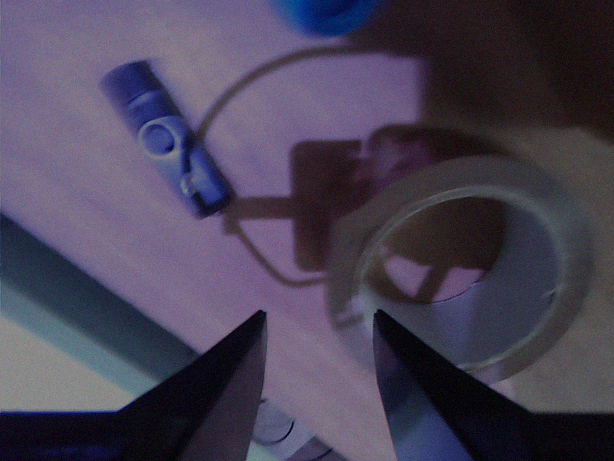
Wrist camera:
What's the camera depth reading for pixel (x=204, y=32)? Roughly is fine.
0.18 m
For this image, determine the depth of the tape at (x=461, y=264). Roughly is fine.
0.22 m
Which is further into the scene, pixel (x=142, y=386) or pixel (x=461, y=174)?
pixel (x=142, y=386)
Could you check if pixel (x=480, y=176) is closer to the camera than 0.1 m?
no
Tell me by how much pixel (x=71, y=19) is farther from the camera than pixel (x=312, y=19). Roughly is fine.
0.03 m
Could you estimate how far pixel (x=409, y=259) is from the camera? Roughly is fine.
0.22 m
